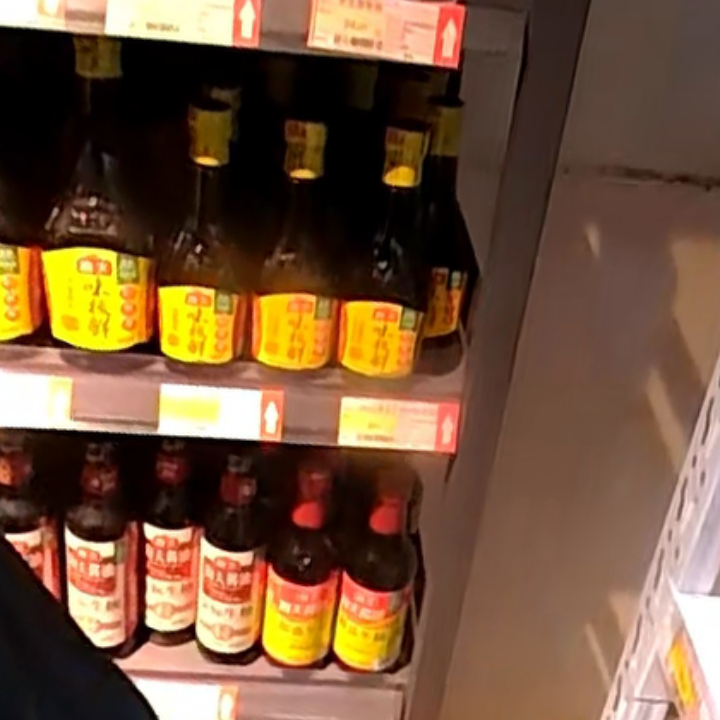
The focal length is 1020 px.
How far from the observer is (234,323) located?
0.776 meters

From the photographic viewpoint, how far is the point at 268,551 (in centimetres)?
91.6

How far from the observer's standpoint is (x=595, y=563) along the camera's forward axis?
152.9cm

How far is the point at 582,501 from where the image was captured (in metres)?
1.480

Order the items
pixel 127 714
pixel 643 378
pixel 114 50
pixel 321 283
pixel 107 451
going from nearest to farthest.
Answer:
pixel 127 714 → pixel 114 50 → pixel 321 283 → pixel 107 451 → pixel 643 378

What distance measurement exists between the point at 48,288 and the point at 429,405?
0.306m

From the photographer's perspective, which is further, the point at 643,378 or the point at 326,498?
the point at 643,378

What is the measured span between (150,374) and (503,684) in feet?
3.602

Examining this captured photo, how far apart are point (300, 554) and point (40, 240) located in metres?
0.358

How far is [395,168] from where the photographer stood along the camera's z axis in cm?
73.0

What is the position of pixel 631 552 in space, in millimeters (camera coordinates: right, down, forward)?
(402, 286, 1498)

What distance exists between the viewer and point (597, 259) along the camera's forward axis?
126.9 centimetres

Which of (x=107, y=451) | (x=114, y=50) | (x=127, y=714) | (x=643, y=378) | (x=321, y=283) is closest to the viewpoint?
(x=127, y=714)

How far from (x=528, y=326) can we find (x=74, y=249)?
2.438 ft

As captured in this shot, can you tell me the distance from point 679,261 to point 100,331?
765 millimetres

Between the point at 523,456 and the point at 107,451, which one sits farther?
the point at 523,456

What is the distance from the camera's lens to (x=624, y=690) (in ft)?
2.355

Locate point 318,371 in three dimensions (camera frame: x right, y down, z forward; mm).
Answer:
(-33, 9, 803)

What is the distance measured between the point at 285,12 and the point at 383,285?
0.217m

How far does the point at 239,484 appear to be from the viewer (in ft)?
2.926

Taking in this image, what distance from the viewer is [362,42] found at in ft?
2.135

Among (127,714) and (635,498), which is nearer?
(127,714)

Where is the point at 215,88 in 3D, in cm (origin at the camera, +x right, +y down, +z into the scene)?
(-10.9, -20.4, 77.3)
